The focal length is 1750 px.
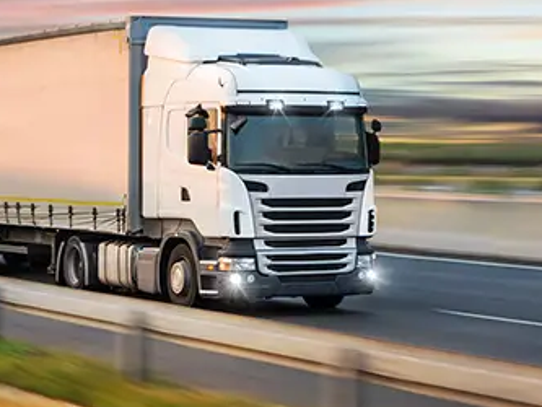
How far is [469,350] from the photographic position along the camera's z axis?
56.6 feet

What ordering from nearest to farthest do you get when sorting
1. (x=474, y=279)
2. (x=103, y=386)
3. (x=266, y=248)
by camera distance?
(x=103, y=386) < (x=266, y=248) < (x=474, y=279)

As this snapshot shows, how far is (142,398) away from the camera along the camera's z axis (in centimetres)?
1226

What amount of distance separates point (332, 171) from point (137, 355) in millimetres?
9116

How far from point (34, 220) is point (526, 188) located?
38.0 metres

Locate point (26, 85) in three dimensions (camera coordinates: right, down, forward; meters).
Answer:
(-3.69, -1.78, 26.34)

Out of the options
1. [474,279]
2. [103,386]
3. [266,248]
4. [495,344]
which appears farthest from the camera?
[474,279]

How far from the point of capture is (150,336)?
12.7 m

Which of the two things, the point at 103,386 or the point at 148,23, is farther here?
the point at 148,23

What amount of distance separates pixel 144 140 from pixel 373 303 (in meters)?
3.71

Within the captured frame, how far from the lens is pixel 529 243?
3144 centimetres

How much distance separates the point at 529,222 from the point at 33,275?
29.9 ft

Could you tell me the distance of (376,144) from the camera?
73.9ft

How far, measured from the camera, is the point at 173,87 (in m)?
22.3

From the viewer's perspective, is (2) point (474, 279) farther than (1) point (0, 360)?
Yes

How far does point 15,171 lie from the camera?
26.6 m

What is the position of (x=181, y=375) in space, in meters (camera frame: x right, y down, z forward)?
(-0.71, 1.35, 13.79)

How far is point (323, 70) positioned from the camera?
22583 millimetres

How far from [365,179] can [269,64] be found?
75.8 inches

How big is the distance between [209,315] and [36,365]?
2.77 metres

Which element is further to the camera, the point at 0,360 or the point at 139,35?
the point at 139,35

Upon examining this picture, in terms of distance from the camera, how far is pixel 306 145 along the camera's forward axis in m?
21.9

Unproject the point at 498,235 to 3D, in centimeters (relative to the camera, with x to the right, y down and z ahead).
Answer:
(420, 58, 3234)
